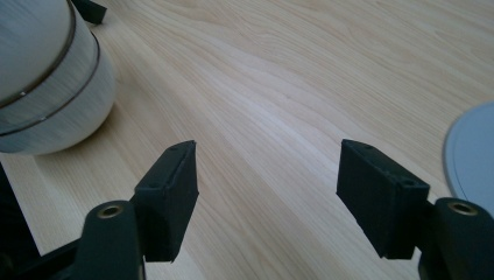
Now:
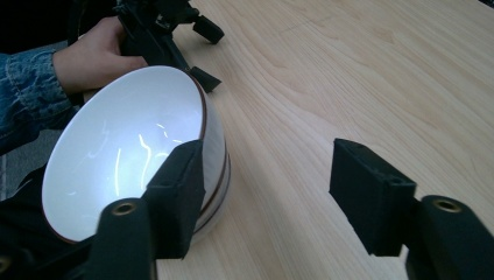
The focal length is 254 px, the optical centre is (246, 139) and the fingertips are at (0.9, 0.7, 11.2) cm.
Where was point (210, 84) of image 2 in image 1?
[96, 14]
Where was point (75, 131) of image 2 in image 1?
out of view
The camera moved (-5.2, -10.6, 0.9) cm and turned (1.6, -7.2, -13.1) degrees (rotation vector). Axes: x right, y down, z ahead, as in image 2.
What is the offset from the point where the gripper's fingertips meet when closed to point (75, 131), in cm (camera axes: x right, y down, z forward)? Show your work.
Match in image 1: out of view, so can't triangulate
Depth by eye ~ 20.5 cm
Right of the camera ~ -14.0 cm
Down from the camera ~ -0.7 cm
From the fingertips = (right, down, depth) - fingertips = (-14.0, -0.7, 20.5) - (0.9, 0.7, 11.2) = (-14.9, -1.4, 9.3) cm
Would closing now pinch that exact spot? no
